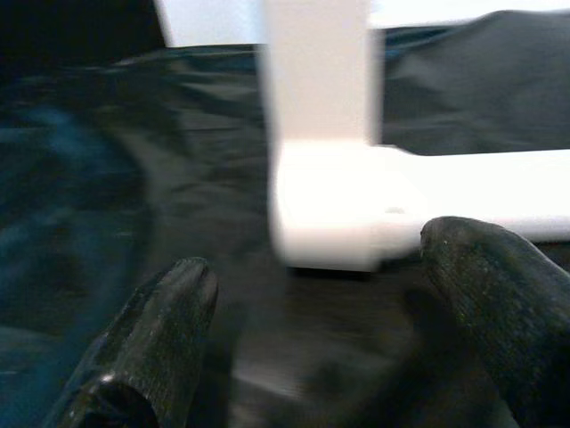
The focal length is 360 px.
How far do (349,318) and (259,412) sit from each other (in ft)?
0.138

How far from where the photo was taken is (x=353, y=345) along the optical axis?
120 millimetres

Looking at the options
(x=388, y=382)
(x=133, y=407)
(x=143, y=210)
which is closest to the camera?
(x=133, y=407)

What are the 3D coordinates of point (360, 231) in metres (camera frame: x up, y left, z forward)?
(-0.007, -0.025, 0.121)

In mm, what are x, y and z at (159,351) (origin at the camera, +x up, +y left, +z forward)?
(-26, 23, 66)

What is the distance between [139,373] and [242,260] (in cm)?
9.0

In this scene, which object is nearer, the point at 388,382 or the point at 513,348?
the point at 513,348

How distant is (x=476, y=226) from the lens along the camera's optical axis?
84mm

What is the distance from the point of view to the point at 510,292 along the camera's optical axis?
69 millimetres

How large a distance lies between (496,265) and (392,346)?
0.186 feet

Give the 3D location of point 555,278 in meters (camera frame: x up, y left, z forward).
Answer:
(-0.012, -0.048, 0.064)

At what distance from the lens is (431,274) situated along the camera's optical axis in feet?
0.322

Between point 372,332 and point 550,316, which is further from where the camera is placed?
point 372,332

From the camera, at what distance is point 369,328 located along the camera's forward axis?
0.404ft

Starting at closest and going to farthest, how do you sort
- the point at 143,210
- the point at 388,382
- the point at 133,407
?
the point at 133,407 → the point at 388,382 → the point at 143,210

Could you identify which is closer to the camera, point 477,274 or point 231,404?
point 477,274

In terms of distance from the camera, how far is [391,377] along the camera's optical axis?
111mm

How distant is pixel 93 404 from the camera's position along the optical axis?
56 mm

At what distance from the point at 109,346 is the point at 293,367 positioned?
0.070 m

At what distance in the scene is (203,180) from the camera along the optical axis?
20.6cm

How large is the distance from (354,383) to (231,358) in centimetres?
4.1

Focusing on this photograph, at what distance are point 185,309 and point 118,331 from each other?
1.6 cm

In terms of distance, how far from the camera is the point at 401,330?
0.121m
